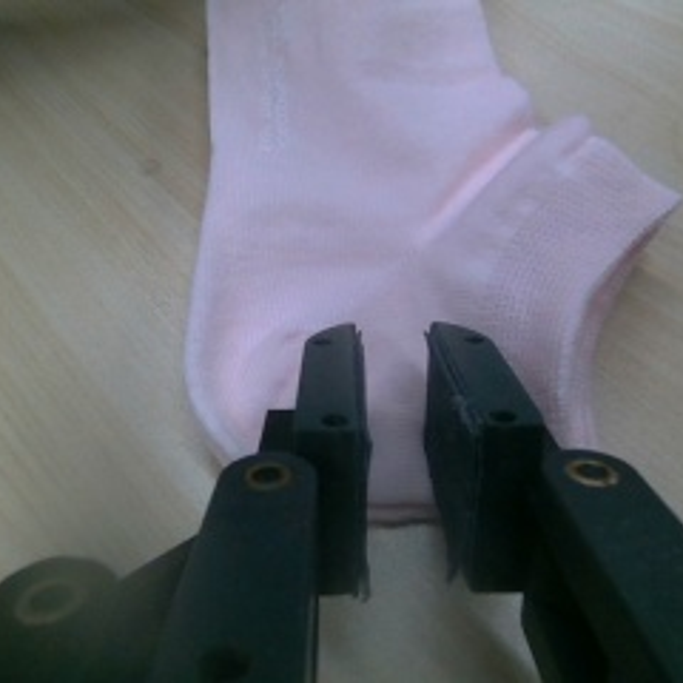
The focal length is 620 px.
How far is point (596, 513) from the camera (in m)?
0.061
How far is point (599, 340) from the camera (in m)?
0.123
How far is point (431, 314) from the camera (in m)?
0.106
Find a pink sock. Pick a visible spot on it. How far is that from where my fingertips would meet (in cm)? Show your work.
Where the fingertips would meet: pixel (389, 377), depth ≈ 11.2 cm
Pink sock: pixel (411, 212), depth ≈ 12.7 cm
Ahead = object depth - fingertip depth = 12.7 - 11.2 = 1.5 cm
Right of the fingertips ≈ 0.6 cm
Down from the fingertips ≈ -3.3 cm
Total distance = sqrt(ahead^2 + right^2 + down^2) = sqrt(1.5^2 + 0.6^2 + (-3.3)^2) = 3.7 cm
